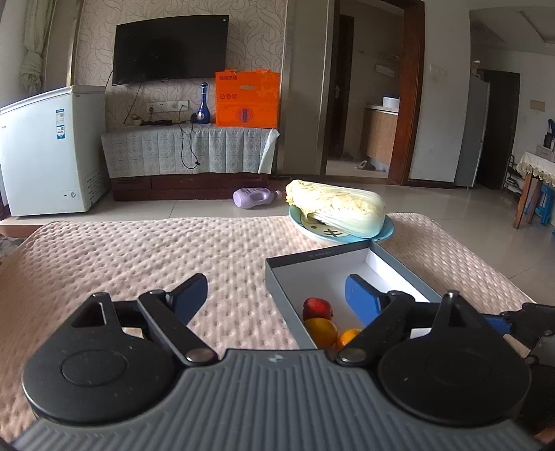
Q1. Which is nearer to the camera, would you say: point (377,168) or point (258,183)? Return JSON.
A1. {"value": "point (258,183)"}

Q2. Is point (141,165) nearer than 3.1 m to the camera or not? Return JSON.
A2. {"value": true}

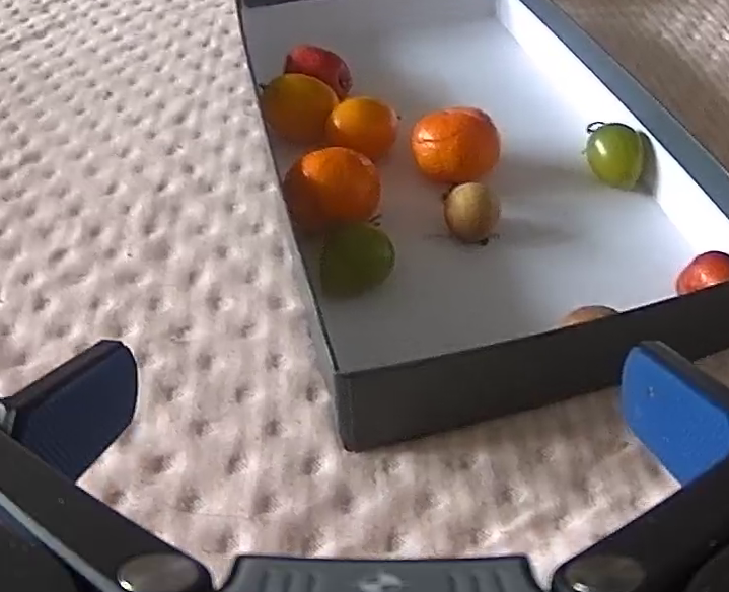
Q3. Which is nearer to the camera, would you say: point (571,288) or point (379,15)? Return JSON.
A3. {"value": "point (571,288)"}

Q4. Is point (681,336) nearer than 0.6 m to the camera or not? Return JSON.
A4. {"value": true}

